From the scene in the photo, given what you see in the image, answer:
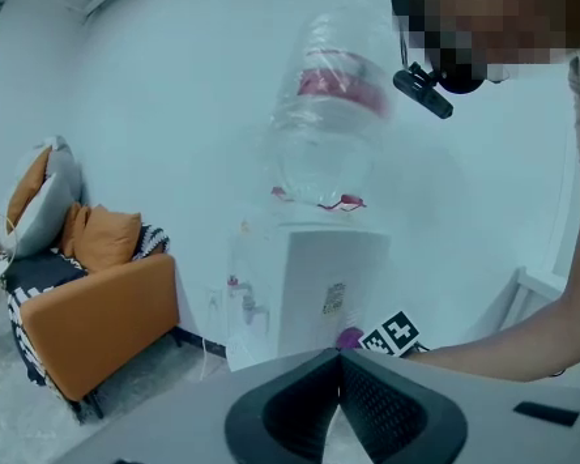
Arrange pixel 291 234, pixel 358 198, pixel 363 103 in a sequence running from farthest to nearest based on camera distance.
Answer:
pixel 358 198, pixel 363 103, pixel 291 234

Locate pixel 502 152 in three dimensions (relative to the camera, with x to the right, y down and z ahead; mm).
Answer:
(782, -338, 462)

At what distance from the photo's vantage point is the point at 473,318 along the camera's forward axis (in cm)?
56.5

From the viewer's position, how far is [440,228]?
0.585m

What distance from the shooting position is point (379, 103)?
1.076 ft

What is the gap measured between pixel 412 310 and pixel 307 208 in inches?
24.71

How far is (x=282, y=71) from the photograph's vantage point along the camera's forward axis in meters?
0.680

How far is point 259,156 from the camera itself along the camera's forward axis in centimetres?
75.0

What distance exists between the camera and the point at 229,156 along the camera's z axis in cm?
78.9

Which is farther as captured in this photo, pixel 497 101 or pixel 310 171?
pixel 497 101

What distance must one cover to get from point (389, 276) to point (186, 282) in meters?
0.951

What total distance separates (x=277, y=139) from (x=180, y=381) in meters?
1.148

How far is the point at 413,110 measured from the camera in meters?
0.565

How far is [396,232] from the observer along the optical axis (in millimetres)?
642

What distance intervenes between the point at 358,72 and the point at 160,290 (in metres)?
1.116

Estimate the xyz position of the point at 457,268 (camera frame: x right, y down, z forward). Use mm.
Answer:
(638, 135, 576)

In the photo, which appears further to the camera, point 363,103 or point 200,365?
point 200,365

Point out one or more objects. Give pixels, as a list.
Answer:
- upholstered sofa [106,307]
